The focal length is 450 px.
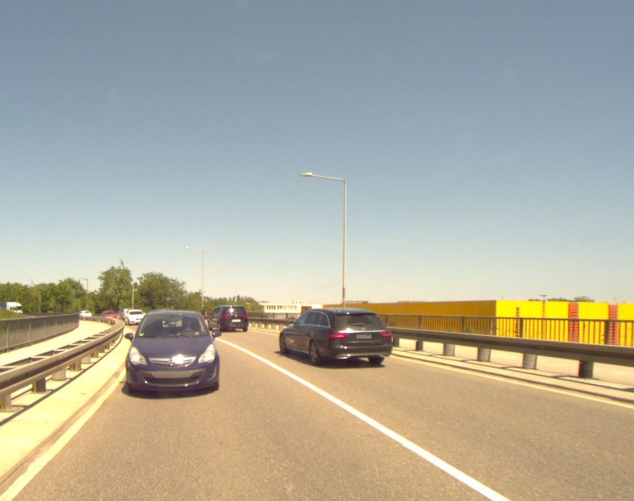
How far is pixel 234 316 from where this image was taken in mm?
25086

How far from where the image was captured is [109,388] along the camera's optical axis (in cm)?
828

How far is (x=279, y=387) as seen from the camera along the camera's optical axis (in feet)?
28.4

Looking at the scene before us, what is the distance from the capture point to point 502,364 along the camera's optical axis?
11.9 m

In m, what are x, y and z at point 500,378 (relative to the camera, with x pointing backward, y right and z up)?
(-9.93, 3.52, -2.59)

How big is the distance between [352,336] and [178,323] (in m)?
3.84

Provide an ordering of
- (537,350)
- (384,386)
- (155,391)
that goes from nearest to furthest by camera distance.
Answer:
(155,391) < (384,386) < (537,350)

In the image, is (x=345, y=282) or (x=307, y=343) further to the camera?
(x=345, y=282)

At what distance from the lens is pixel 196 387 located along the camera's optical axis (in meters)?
6.98

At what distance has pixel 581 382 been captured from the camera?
9163mm

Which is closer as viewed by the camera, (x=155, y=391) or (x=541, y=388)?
(x=155, y=391)

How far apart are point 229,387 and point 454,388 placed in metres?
4.20

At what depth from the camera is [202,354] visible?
776 cm

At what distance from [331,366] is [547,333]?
643 cm

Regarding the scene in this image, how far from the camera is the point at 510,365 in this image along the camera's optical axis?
1188 centimetres

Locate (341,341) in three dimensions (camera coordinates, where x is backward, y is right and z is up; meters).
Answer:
(-10.02, 0.49, -1.98)

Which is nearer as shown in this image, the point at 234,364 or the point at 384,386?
the point at 384,386

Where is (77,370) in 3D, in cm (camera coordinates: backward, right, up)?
(-875, -519, -258)

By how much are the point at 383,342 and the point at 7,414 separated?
7.58 m

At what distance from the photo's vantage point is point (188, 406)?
7.01 meters

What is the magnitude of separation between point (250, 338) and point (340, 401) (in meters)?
14.2

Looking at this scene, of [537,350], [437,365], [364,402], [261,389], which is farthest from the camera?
[437,365]

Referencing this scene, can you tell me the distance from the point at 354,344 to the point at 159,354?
448 centimetres
